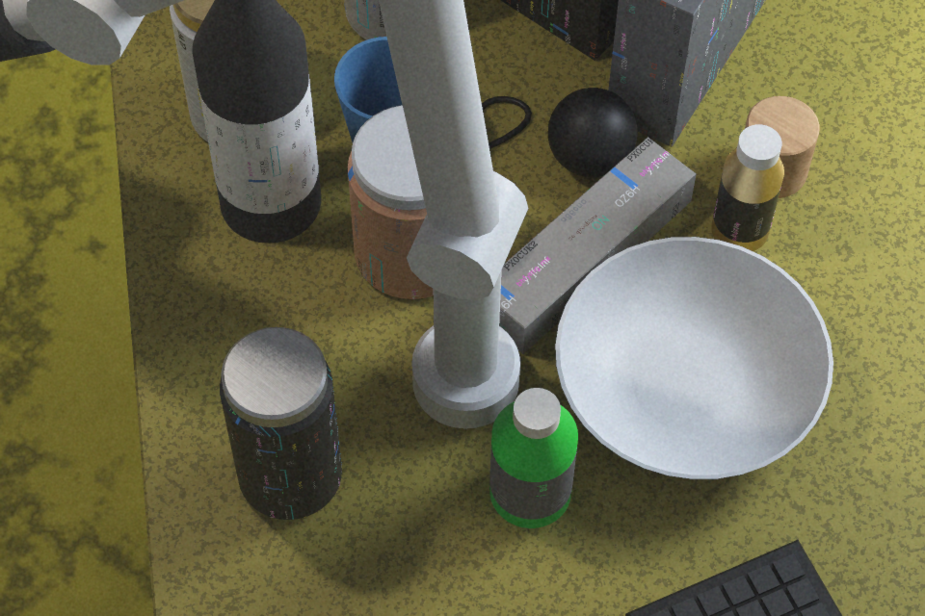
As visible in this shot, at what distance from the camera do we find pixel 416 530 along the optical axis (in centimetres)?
136.0

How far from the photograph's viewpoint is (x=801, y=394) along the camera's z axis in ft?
4.561

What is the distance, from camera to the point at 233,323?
4.731 ft

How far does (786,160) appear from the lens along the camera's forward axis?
145.4 cm

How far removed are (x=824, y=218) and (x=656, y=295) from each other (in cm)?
15.1

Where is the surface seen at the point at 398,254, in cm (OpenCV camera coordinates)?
(-4.5, -3.7, 139.5)

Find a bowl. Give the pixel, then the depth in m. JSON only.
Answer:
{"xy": [694, 357], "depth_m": 1.425}

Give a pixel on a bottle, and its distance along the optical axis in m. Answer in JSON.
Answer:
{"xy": [533, 459], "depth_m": 1.283}

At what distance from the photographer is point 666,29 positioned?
1.412m

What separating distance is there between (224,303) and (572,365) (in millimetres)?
260

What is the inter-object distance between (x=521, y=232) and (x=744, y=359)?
0.192 meters

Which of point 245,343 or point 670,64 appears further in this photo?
point 670,64

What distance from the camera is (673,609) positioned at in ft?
4.312

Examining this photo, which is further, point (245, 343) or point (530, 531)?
point (530, 531)

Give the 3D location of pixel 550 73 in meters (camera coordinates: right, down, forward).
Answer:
(0.069, -0.183, 1.557)

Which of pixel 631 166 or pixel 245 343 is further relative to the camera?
pixel 631 166

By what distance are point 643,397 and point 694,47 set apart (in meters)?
0.254

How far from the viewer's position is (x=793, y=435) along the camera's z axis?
4.467ft

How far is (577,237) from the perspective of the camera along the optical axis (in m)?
1.435
